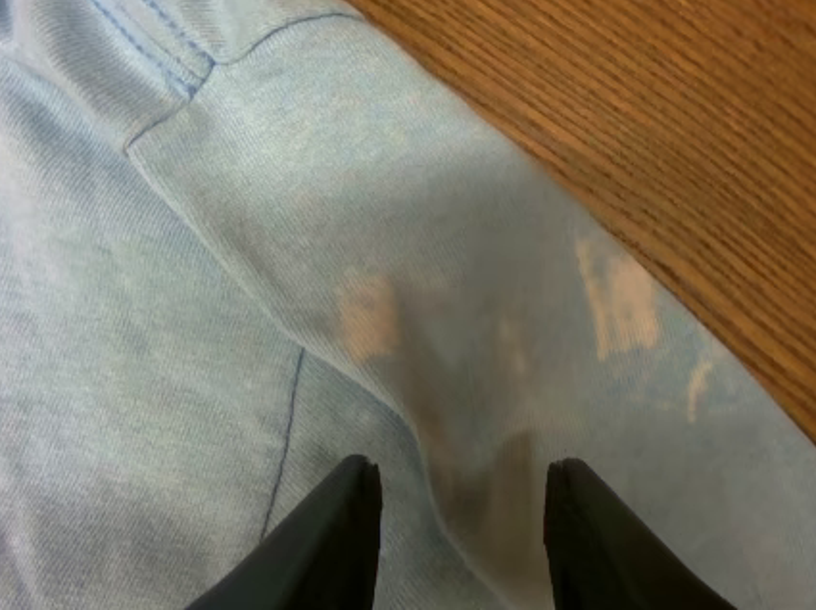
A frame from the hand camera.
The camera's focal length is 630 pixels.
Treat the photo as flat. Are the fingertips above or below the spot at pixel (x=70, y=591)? Above.
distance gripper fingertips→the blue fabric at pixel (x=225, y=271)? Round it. 6 centimetres.
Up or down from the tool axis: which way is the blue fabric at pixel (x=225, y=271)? Up.
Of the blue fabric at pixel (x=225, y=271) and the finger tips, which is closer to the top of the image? The blue fabric at pixel (x=225, y=271).
